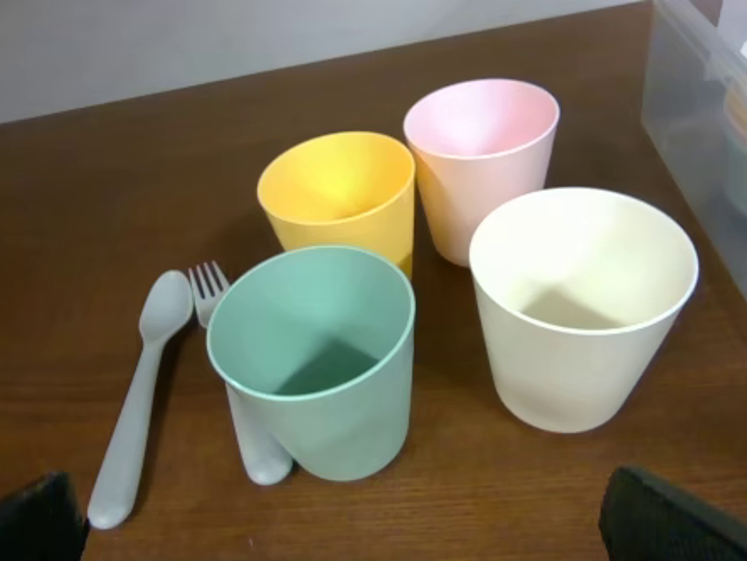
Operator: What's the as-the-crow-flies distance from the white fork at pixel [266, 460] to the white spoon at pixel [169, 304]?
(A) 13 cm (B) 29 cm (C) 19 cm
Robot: A
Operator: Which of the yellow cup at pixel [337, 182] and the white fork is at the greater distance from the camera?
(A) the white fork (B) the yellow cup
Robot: B
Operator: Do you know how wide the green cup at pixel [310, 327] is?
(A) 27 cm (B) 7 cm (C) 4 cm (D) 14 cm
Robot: B
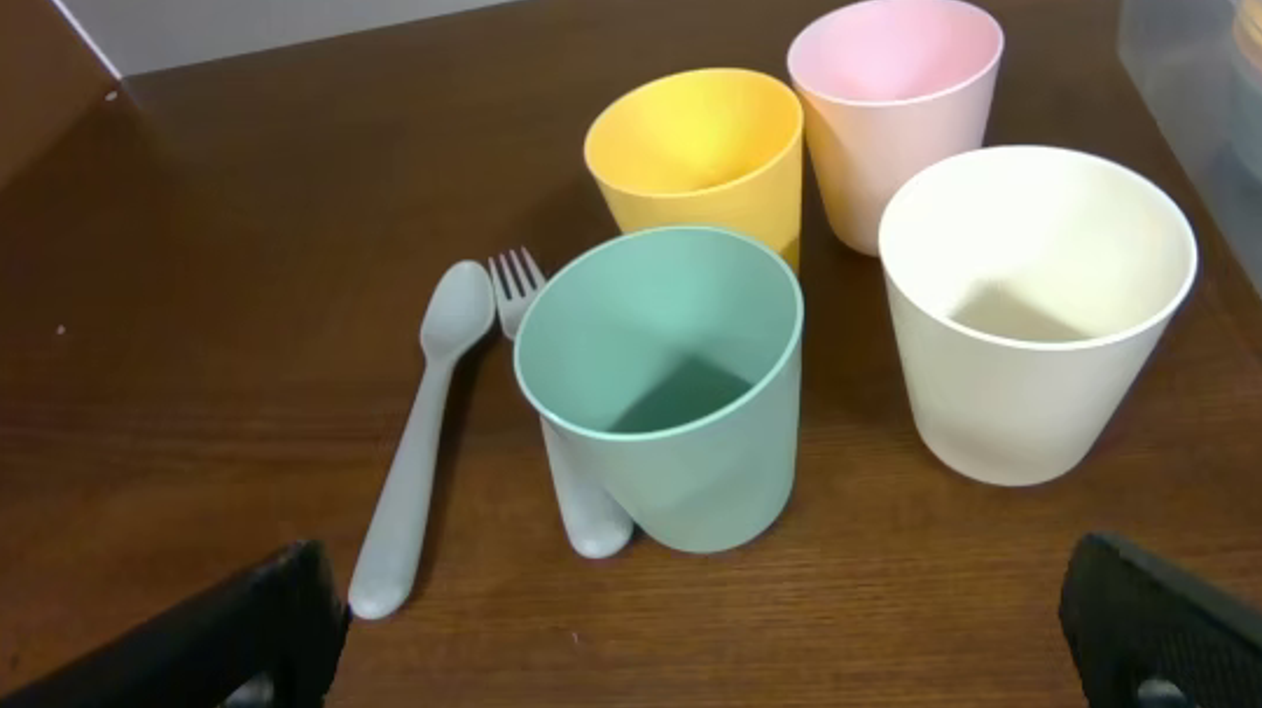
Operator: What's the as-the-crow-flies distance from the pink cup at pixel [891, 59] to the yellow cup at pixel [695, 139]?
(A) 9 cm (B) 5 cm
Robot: A
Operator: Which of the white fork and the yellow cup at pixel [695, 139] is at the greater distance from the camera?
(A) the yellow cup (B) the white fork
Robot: A
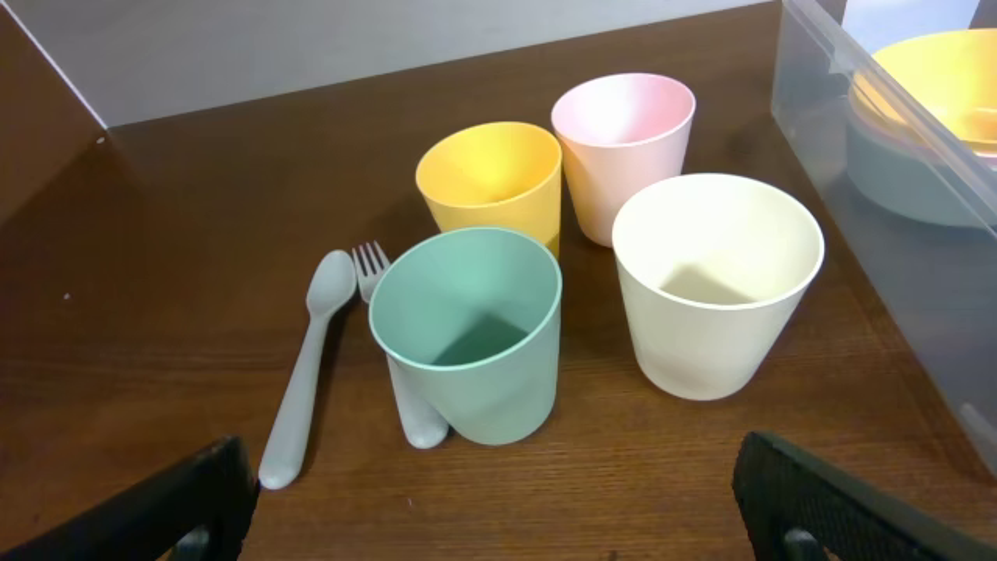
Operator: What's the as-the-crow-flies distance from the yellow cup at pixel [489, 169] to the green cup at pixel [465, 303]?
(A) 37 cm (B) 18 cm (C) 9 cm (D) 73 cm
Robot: C
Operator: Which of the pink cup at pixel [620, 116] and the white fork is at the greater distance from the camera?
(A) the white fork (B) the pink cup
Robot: B
